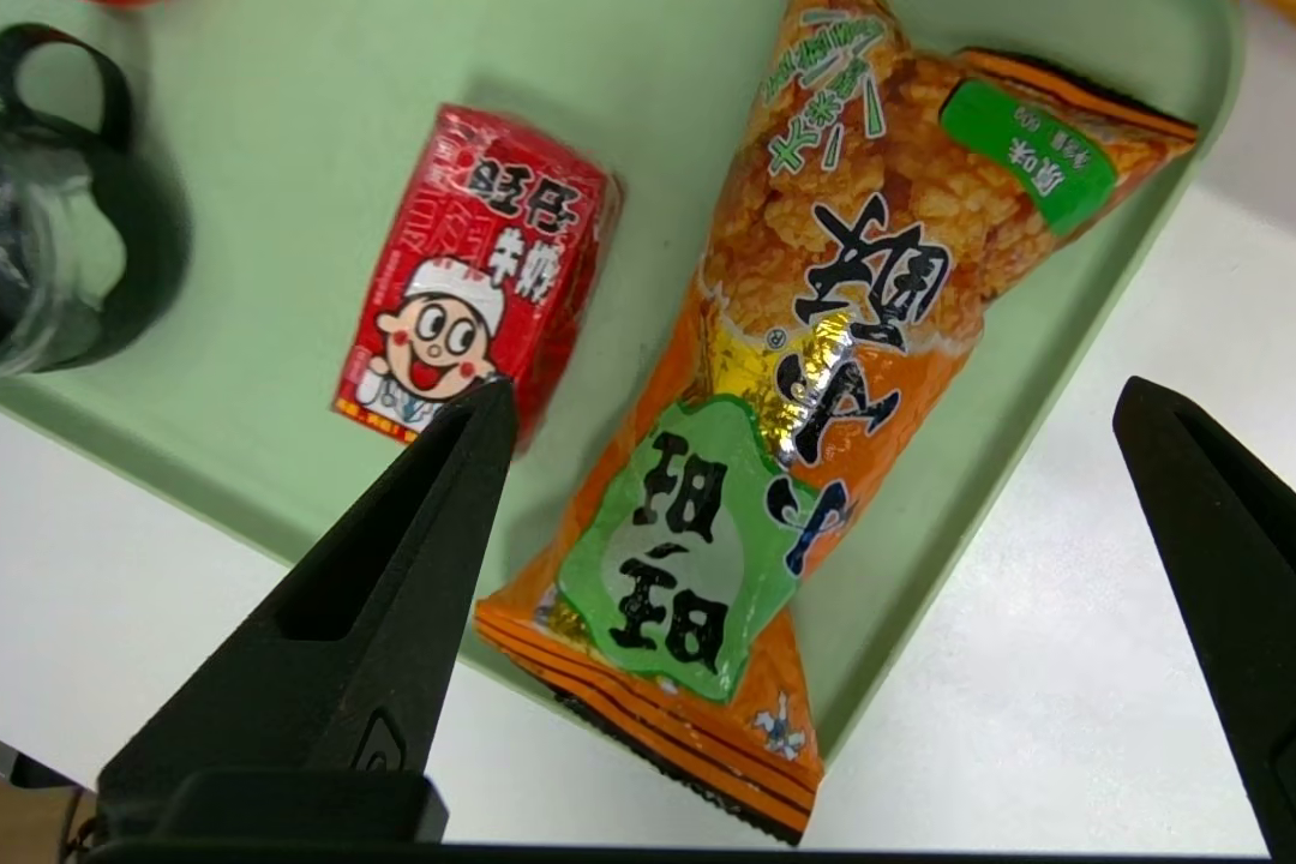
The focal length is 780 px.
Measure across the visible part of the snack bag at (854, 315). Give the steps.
Physical size ≈ 18.9 cm
Endpoints: (616, 736), (1001, 57)
Apparent size = √((1001 - 616)² + (736 - 57)²) = 781 px
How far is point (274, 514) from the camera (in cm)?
25.7
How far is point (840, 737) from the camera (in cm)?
24.4
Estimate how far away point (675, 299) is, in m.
0.22
